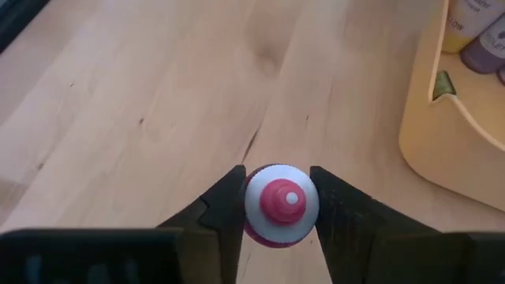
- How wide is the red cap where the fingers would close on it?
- 1.5 cm
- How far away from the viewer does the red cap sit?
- Estimated at 8.1 cm.
